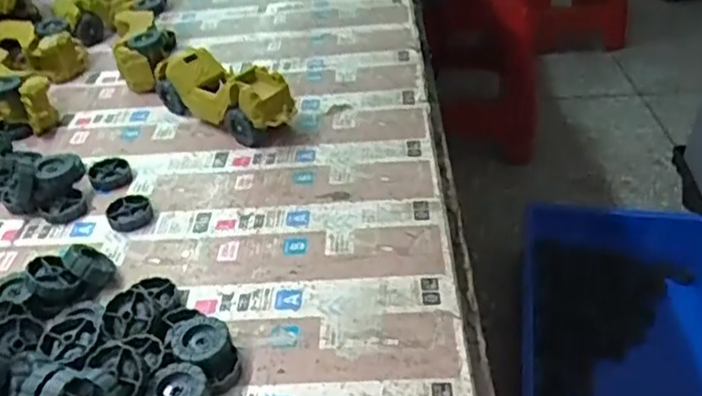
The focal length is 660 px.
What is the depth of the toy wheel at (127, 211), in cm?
58.3
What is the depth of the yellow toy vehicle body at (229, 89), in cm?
68.3
